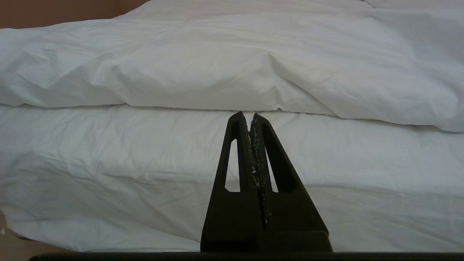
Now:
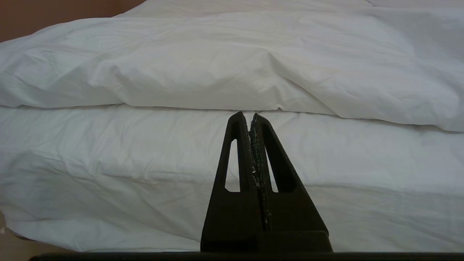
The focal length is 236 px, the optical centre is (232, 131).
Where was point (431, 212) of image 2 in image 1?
[431, 212]
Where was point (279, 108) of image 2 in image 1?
[279, 109]
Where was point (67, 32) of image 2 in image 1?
[68, 33]
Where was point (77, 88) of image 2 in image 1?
[78, 88]
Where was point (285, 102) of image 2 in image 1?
[285, 102]
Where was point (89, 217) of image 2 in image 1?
[90, 217]
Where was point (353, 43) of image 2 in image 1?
[352, 44]
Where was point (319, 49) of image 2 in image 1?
[318, 49]
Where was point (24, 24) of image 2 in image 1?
[25, 25]
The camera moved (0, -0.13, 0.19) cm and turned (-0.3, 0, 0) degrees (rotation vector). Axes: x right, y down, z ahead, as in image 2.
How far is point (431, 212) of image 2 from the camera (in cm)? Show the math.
In image 1: (431, 212)
Lens distortion: small
Without the rotation = (431, 212) rotated by (0.3, 0, 0) degrees = (431, 211)
Shift in y = 211 - 212 = -1 px, too small to triangulate
Estimated depth ≈ 36.9 cm
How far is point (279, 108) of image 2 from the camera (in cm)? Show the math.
In image 1: (279, 109)
Lens distortion: small
Without the rotation = (279, 109) rotated by (0.3, 0, 0) degrees = (279, 108)
Shift in x = 279 - 279 = 0 px, too small to triangulate
Estimated depth ≈ 45.7 cm
